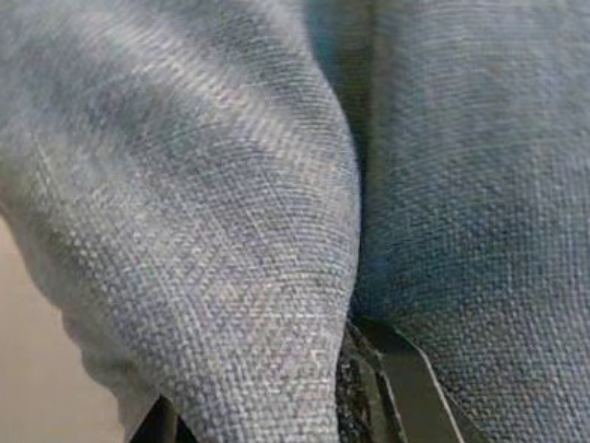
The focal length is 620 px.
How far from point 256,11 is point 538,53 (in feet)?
0.128

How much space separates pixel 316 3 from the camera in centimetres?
9.4

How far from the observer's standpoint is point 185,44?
0.081 metres

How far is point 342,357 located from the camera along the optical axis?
0.256 feet

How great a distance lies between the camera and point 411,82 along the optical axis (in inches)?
3.65

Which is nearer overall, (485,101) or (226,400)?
(226,400)

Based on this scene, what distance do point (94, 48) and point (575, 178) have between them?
6.4 cm

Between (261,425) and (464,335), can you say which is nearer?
(261,425)

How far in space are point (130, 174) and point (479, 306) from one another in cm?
5.0

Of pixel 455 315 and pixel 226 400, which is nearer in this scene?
pixel 226 400

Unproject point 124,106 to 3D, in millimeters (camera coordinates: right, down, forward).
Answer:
(-21, -14, 75)

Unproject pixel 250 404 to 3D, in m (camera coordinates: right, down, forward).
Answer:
(-0.004, 0.018, 0.060)

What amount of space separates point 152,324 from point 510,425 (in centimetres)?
4.9

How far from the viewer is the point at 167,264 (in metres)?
0.065

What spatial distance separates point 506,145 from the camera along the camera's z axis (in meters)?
0.087

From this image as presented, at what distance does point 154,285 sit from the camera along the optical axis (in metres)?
0.064

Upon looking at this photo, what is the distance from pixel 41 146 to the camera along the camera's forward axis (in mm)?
74

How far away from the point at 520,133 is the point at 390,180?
0.058 ft

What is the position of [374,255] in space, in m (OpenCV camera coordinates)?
(0.011, 0.005, 0.092)

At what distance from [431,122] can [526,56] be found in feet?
0.050

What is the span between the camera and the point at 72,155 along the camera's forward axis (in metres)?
0.073
